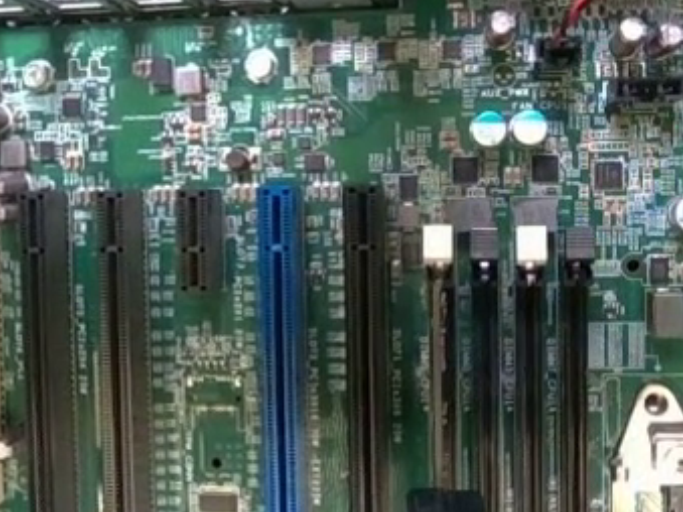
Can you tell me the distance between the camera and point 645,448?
0.185 meters

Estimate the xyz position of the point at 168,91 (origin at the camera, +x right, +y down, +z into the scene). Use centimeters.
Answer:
(-4.4, -4.2, 20.1)

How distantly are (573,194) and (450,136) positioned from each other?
0.032m

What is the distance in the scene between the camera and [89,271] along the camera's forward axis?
0.208 metres

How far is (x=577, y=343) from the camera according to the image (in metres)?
0.184

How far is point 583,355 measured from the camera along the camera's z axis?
0.603ft

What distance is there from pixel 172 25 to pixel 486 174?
87 mm

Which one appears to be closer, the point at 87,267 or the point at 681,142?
the point at 681,142

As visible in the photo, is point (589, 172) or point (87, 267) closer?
point (589, 172)

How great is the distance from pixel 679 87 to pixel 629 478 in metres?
0.092

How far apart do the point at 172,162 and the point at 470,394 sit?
94 millimetres

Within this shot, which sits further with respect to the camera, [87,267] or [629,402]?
[87,267]

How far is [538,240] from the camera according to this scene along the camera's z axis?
0.557ft

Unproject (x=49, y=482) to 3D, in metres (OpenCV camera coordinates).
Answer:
(-0.073, 0.057, 0.205)

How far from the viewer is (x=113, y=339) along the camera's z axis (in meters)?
0.200

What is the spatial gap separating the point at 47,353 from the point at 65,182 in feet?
0.143

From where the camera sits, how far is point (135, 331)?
20.3 cm

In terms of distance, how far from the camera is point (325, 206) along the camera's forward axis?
19.6 cm

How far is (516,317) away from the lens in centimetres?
18.6

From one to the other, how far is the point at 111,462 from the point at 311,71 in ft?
0.358

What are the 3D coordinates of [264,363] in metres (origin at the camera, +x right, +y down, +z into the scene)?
(-0.018, 0.026, 0.193)
